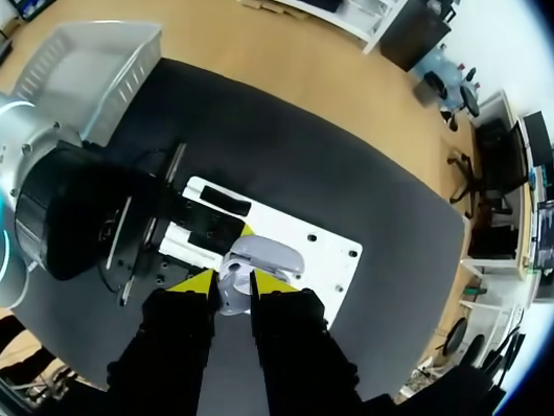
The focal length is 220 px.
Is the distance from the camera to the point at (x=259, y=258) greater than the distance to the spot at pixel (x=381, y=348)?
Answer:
Nope.
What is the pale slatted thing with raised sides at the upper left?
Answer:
A plastic basket
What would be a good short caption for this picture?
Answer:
Gripper over a small pale grey object
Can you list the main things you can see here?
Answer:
Gripper, robot arm, pale grey object, white plate, dark table, basket, office chair, desk
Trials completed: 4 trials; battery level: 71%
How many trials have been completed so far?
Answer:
4 trials
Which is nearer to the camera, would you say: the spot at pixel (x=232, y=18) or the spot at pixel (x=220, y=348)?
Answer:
The spot at pixel (x=220, y=348).
